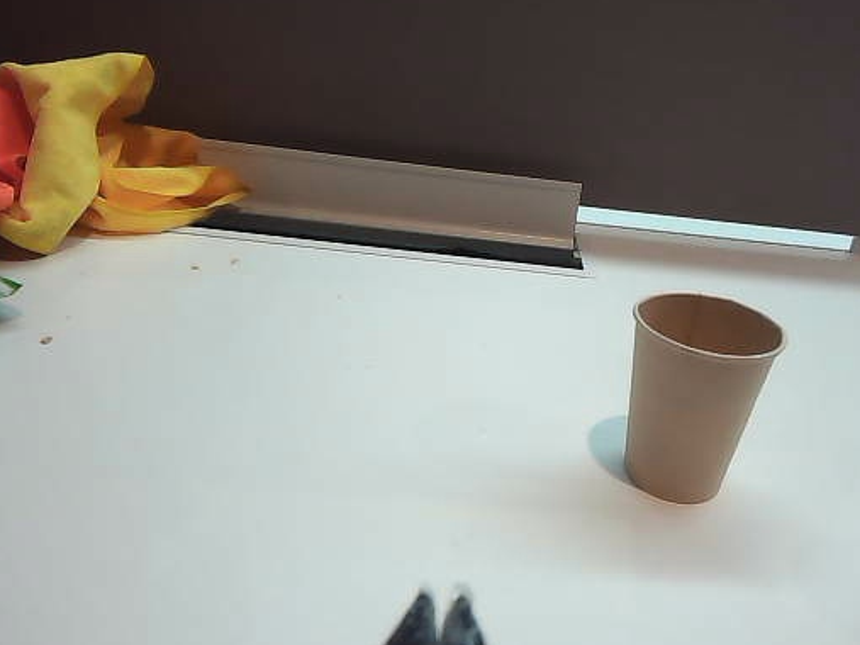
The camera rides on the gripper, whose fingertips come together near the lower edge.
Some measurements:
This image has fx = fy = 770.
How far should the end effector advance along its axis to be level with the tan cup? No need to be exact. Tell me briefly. About 235 millimeters, forward only.
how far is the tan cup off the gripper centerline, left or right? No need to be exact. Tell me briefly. For the tan cup: 93 millimeters right.
